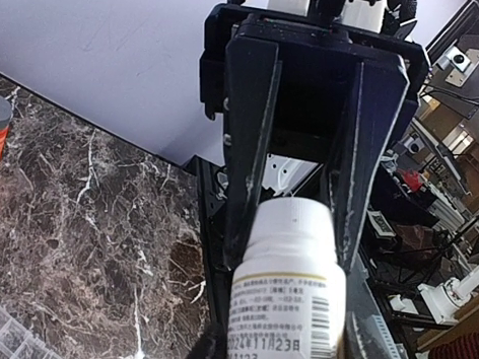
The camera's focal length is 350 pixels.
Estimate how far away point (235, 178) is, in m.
0.109
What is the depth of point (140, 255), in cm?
46.7
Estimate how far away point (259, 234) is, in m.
0.097
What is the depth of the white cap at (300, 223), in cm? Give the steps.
True size ≈ 2.4 cm
Endpoints: (254, 221), (333, 226)
Size in the image = sqrt((333 - 254)^2 + (226 - 221)^2) = 79 px
Depth = focal length * true size / size in the image = 350 * 2.4 / 79 = 10.6 cm
